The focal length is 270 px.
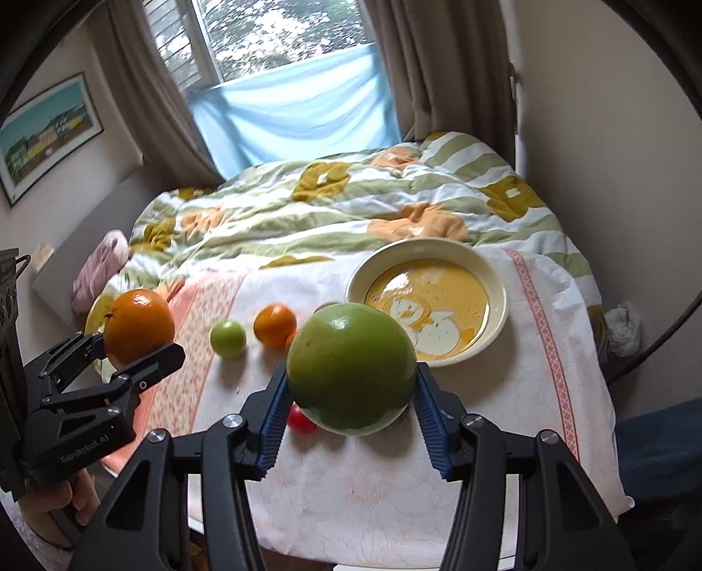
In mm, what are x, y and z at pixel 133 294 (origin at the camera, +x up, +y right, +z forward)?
(4, -142, 133)

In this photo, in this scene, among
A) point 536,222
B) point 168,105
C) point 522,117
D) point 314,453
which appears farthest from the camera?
point 168,105

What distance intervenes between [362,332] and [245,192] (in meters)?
1.29

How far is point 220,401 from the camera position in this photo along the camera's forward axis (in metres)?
0.31

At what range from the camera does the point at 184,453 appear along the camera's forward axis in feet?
0.20

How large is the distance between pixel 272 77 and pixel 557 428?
1.72 m

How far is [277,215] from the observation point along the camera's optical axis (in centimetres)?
90.1

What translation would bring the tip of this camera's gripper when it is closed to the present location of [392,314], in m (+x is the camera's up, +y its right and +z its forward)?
(0.020, 0.051, 0.204)

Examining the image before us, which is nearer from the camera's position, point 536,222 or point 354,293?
point 354,293

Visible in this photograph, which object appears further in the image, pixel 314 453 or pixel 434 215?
pixel 434 215

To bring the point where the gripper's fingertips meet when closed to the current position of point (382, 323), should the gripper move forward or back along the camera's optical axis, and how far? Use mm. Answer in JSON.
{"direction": "back", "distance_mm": 29}

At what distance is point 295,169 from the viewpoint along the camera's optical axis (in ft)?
3.52

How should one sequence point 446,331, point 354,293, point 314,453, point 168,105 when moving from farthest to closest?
1. point 168,105
2. point 354,293
3. point 446,331
4. point 314,453

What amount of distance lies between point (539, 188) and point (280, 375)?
4.400 feet

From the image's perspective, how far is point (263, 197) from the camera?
104.1 centimetres

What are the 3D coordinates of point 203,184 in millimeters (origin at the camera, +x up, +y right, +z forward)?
(727, -924, 1388)

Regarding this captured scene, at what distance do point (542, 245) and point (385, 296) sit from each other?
47.5cm

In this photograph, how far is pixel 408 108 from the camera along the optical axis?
986 mm

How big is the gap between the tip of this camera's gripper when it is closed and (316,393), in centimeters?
4.1

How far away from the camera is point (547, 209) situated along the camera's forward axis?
0.59 metres

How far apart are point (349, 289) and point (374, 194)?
1.937ft

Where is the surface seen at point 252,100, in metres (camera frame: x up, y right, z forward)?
(1.134, -0.559, 1.138)

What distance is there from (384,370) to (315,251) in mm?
692

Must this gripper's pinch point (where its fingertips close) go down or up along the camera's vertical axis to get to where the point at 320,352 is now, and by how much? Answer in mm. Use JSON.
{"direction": "up", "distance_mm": 19}

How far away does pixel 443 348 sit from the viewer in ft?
0.94

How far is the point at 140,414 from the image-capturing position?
1.012 ft

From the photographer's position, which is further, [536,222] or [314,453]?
[536,222]
